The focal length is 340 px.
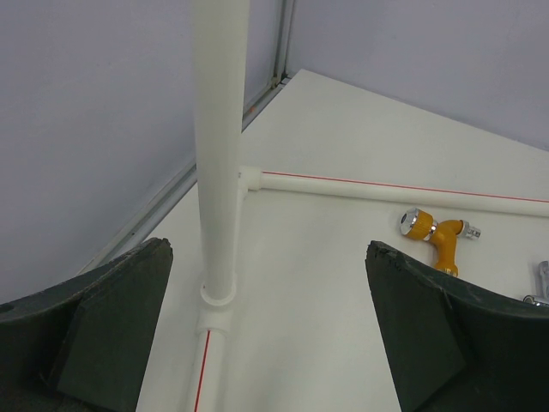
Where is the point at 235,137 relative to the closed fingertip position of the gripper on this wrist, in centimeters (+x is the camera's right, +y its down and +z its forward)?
(-1.9, -5.8, 4.1)

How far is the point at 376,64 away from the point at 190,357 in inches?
23.58

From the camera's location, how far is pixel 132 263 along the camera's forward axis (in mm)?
112

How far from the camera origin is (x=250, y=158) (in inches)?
20.03

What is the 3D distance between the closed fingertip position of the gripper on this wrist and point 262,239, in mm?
269

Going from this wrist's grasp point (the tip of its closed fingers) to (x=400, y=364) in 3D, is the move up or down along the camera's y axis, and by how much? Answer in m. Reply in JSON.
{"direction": "down", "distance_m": 0.034}

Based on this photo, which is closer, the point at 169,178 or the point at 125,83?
the point at 125,83

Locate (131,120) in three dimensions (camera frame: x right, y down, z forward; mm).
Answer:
(-170, -103, 397)

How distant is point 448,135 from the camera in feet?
1.991

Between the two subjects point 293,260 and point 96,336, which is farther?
point 293,260

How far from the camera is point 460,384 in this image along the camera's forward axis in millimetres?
76

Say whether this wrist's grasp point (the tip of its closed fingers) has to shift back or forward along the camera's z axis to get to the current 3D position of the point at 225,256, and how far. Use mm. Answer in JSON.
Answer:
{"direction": "forward", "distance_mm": 123}

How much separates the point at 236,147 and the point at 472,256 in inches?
14.92

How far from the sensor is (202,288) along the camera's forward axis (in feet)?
1.128

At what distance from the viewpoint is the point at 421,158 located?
55.5 centimetres

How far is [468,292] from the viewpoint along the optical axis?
0.087m

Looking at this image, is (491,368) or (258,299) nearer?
(491,368)

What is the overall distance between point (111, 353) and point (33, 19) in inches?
11.16

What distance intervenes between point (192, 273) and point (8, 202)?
0.605 ft

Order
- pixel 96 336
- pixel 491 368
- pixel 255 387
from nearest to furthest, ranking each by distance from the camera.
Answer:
pixel 491 368 < pixel 96 336 < pixel 255 387

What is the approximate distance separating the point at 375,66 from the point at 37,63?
1.848ft

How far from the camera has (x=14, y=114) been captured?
0.273 metres

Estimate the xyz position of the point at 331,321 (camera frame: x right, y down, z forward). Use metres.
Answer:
(0.060, 0.121, 0.358)

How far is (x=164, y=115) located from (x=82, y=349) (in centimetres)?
41.1

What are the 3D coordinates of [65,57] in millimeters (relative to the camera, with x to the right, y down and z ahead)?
(-184, -132, 292)

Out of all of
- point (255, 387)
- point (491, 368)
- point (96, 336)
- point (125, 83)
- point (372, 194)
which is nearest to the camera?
point (491, 368)

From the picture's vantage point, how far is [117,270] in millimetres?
104
